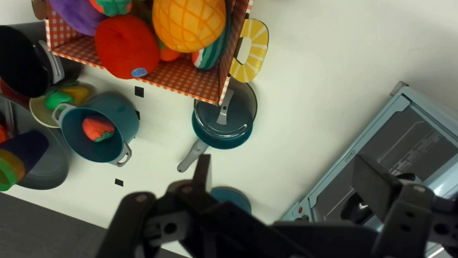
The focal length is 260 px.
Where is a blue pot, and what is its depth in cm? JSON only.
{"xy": [108, 105], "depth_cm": 46.5}
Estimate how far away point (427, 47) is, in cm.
40.0
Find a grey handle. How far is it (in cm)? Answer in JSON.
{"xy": [199, 147], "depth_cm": 51.2}
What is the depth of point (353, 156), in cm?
45.1
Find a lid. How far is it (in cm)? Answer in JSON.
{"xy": [224, 120], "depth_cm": 46.2}
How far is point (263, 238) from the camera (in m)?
0.08
